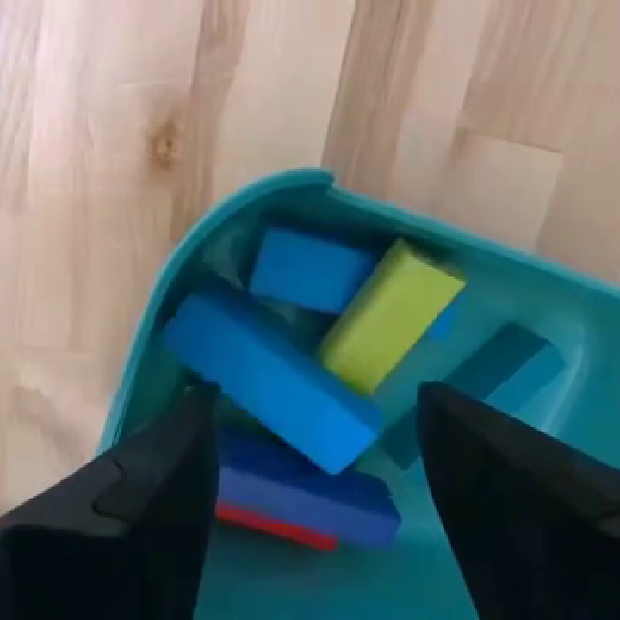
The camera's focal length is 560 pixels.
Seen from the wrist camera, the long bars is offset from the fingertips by one centimetre to the left.
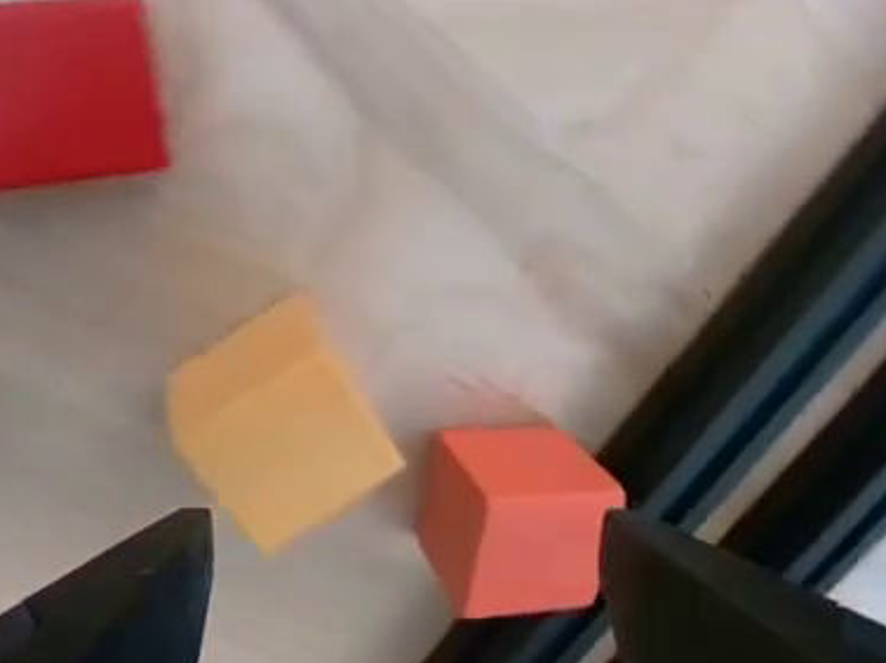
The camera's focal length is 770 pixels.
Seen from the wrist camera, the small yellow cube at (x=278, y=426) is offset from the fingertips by two centimetres to the left.
